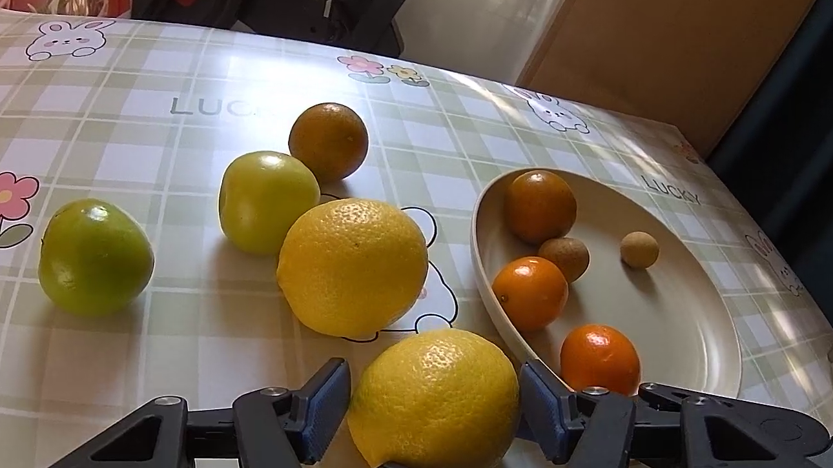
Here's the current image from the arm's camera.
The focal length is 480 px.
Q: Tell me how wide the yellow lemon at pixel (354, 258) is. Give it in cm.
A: 5.8 centimeters
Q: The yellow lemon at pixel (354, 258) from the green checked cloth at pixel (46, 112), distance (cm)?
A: 23.4 centimeters
